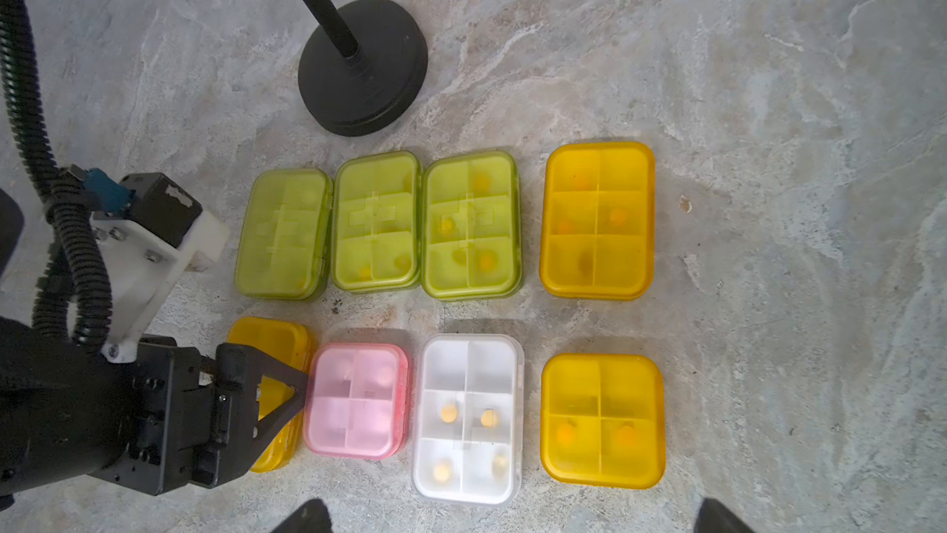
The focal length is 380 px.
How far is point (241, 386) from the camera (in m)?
0.214
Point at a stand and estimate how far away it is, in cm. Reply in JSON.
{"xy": [364, 65], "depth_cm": 31.3}
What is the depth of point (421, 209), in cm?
27.7
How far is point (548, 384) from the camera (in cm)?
23.5
